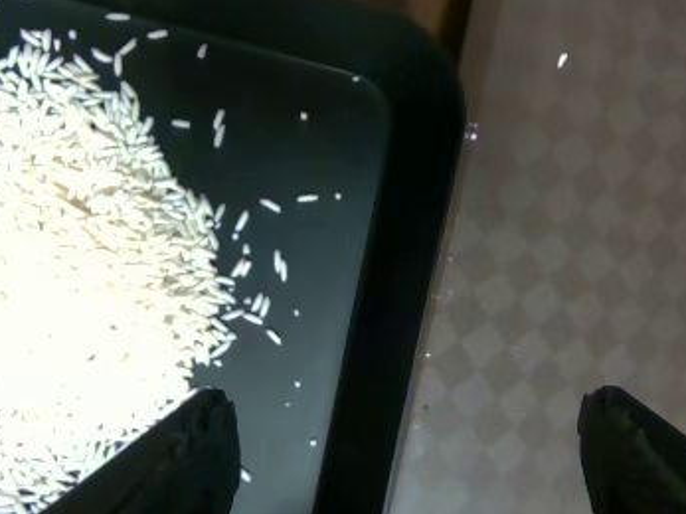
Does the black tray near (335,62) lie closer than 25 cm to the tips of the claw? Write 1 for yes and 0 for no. 1
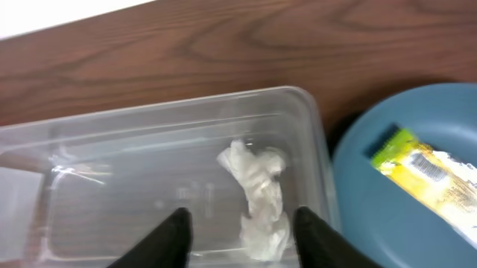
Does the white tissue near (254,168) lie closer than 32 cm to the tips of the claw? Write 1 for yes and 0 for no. 1
